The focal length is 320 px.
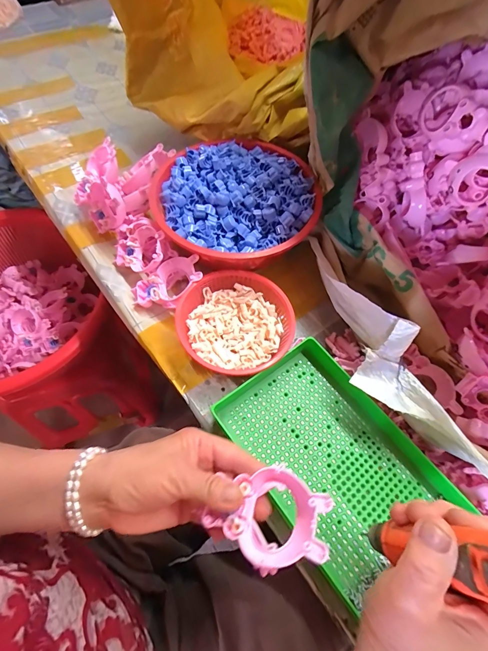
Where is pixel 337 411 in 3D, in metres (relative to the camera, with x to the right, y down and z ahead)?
(0.107, 0.098, 0.368)

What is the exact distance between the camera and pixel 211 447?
0.906 feet

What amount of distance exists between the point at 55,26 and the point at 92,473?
1.444 metres

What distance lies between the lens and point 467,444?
295mm

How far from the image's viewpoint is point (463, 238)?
1.466 ft

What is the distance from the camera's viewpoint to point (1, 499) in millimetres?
258

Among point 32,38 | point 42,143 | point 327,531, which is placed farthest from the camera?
point 32,38

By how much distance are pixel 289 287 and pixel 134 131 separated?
0.480 meters

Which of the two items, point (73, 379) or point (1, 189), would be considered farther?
point (1, 189)

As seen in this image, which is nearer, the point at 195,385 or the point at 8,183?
the point at 195,385

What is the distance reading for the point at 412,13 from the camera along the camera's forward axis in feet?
0.980

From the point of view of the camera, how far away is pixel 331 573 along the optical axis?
294mm

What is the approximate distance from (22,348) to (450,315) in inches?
29.74

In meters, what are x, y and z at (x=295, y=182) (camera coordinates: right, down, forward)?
(0.070, -0.195, 0.438)

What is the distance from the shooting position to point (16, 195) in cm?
101.9

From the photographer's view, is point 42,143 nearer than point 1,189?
Yes

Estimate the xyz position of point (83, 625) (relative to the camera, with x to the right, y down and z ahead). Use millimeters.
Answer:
(-134, 251, 269)

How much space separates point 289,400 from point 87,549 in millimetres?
271

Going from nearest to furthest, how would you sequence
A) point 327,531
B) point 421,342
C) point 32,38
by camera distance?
point 327,531 < point 421,342 < point 32,38

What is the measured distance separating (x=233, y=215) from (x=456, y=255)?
294 mm

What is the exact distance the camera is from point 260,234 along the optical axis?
42.3cm

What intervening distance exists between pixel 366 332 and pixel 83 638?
1.235 ft

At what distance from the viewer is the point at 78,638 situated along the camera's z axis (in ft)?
0.852
